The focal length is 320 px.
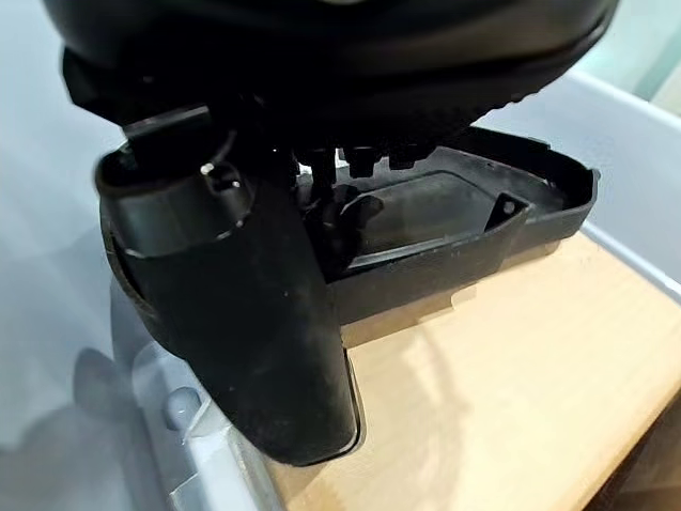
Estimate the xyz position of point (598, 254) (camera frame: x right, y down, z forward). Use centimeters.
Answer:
(16.9, 0.0, 21.3)

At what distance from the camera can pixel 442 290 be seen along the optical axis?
5.18 inches

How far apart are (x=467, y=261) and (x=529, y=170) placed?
0.123 meters

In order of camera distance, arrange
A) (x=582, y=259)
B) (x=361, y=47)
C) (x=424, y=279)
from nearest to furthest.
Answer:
1. (x=361, y=47)
2. (x=424, y=279)
3. (x=582, y=259)

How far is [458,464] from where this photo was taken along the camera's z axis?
12.8 cm

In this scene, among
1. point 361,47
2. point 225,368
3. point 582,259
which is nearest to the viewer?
point 361,47

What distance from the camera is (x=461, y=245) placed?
0.121 meters

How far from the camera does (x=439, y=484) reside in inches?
4.86

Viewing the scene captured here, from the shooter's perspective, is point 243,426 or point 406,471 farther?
point 406,471

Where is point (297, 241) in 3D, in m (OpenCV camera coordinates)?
(-0.009, -0.003, 0.065)

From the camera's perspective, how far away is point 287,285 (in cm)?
6.3

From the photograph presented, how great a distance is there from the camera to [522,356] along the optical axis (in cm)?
16.2

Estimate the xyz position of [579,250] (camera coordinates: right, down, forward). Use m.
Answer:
(0.158, -0.003, 0.214)

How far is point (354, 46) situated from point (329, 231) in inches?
3.41

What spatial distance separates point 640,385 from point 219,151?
0.218 m

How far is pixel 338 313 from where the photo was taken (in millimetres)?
116

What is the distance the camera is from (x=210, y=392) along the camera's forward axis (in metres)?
0.069

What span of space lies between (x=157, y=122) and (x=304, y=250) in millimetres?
33

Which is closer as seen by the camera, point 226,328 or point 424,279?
point 226,328

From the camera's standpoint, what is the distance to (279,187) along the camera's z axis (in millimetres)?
61

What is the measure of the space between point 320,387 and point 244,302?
3.1 centimetres

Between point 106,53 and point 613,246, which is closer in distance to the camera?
point 106,53
